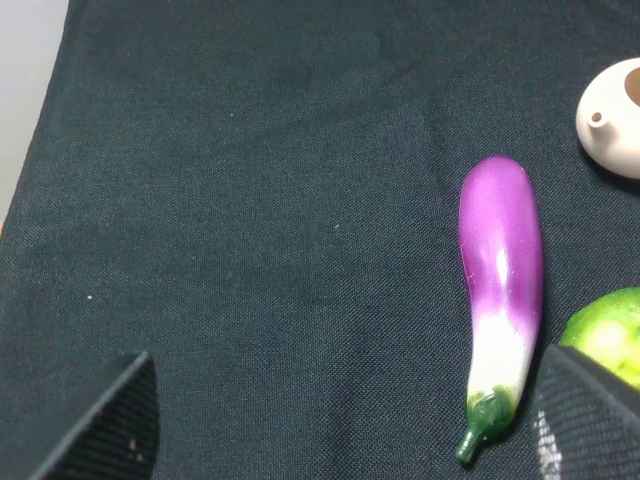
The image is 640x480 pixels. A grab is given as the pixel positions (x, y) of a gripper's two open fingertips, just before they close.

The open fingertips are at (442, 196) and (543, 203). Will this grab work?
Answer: No

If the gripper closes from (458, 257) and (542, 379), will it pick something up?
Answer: No

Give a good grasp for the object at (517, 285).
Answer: [[442, 294], [553, 304]]

